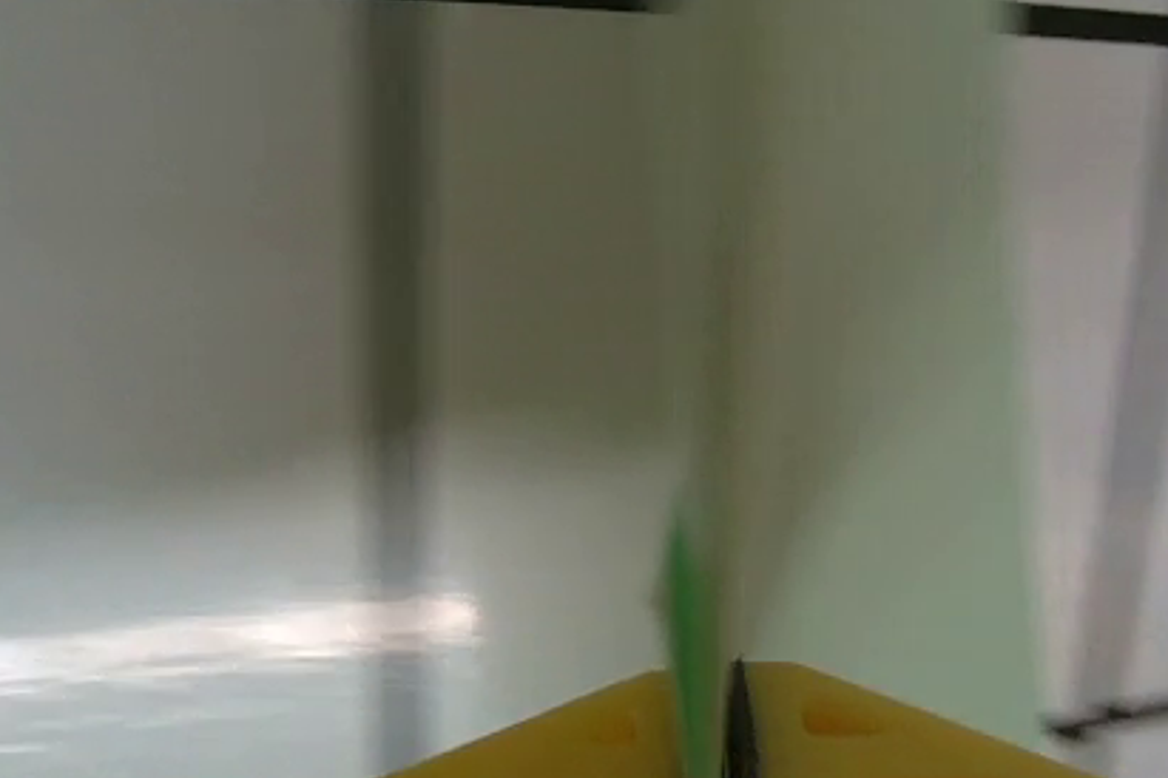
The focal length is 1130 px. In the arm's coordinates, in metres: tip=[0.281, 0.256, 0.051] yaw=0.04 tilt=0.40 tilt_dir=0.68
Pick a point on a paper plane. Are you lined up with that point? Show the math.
Paper plane: at (885, 185)
Spot straight below the gripper: (603, 530)
Gap right in the image ~ 0.036 m
Gap up in the image ~ 0.039 m
Image right, in the arm's axes = (cos(yaw), sin(yaw)) = (cos(0.04), sin(0.04)) = (0.999, 0.040)
Image up, in the arm's axes = (-sin(yaw), cos(yaw)) = (-0.040, 0.999)
Move = gap right * image right + gap up * image up = 0.036 * (0.999, 0.040) + 0.039 * (-0.040, 0.999) = (0.034, 0.040) m
New position = tip + move = (0.281, 0.256) + (0.034, 0.040) = (0.315, 0.296) m
Length of the move = sqrt(0.034**2 + 0.040**2) = 0.052 m
Lined up (within 0.02 m)? 0.052 >= 0.02, so no
